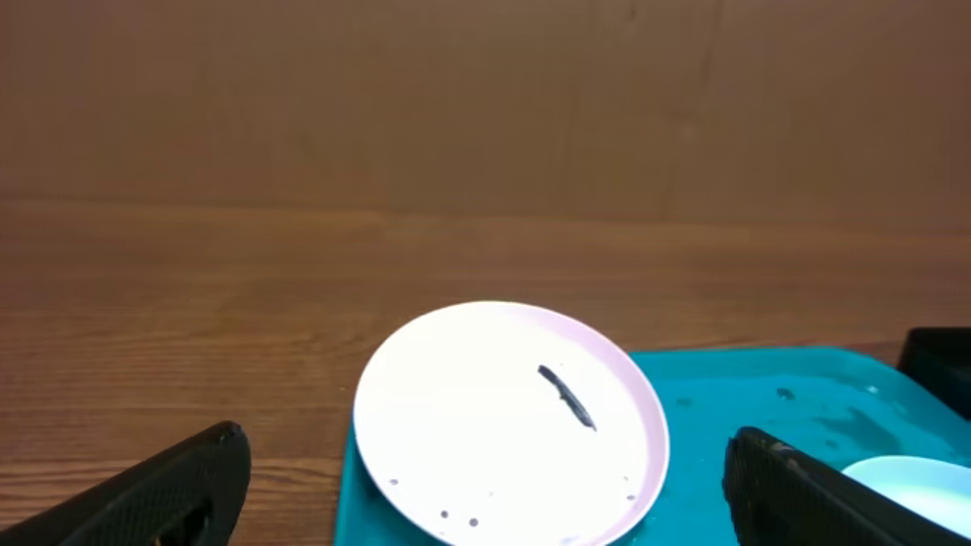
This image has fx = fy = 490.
Operator: Give the horizontal offset in the image from the fingertips to the tray at 827,399. [m] Tell me briefly.
Robot: Should be 0.251 metres to the right.
Operator: Give the along-axis distance from the fingertip plane to the tray at 827,399. [m] Tell me briefly.
Robot: 0.212 metres or so.
